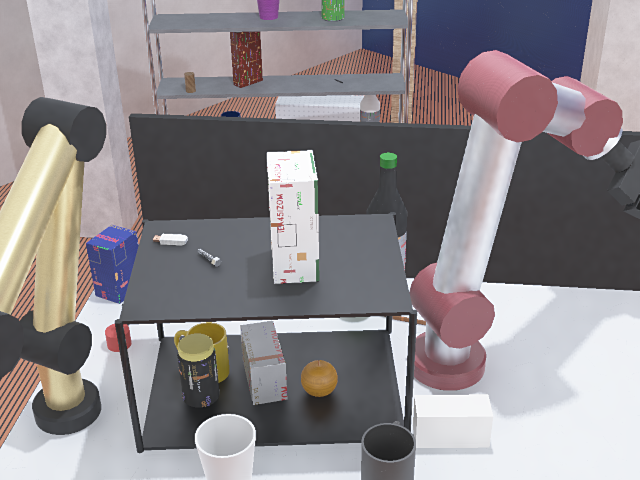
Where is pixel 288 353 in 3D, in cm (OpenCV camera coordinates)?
(-5.6, 20.2, 155.3)

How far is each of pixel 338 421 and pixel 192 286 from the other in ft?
1.08

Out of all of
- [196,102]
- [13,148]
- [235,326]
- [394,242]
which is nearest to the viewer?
[394,242]

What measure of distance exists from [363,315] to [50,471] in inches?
21.31

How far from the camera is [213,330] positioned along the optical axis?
1503 mm

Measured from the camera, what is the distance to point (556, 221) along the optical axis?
76.40 inches

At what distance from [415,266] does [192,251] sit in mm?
789

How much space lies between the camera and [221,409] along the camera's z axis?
1.43 meters

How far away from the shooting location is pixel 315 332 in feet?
5.26

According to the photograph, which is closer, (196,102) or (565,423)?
(565,423)

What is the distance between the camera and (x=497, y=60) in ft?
4.17

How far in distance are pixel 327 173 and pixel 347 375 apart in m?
0.59

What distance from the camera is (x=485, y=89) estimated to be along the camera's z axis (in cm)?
124.9

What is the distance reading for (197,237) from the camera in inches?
55.95

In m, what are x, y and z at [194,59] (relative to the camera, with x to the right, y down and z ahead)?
(-0.618, -0.889, 4.293)

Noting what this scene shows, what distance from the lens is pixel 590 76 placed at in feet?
13.12

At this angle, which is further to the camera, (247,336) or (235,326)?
(235,326)

